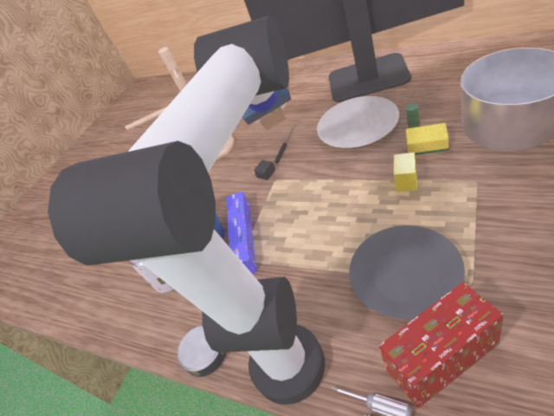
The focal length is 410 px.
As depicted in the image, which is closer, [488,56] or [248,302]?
[248,302]

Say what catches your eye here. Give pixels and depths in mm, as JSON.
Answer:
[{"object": "plate", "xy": [357, 121], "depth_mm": 1060}, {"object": "can", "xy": [198, 354], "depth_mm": 711}, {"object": "plug", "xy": [264, 170], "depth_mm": 1003}, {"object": "block", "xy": [405, 172], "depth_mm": 818}]

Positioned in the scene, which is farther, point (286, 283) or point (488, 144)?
point (488, 144)

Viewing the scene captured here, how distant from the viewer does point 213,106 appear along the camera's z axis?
1.385ft

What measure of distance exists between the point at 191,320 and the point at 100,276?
312 millimetres

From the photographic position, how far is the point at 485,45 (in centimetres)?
111.5

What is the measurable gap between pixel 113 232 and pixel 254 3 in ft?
2.969

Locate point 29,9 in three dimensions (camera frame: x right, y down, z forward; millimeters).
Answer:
(-818, -658, 1354)

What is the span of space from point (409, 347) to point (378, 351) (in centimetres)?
11.0

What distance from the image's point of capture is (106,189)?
31.2cm

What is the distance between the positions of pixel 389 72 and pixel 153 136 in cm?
95.2

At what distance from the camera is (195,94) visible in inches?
16.66

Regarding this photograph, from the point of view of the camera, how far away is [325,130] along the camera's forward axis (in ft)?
3.497

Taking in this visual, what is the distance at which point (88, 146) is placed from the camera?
1.463 m

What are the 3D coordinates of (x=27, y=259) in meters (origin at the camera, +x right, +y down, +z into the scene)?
(-0.685, 0.141, 1.122)

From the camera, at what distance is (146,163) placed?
309 millimetres

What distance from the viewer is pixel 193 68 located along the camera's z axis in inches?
63.14

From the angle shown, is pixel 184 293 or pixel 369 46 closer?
pixel 184 293
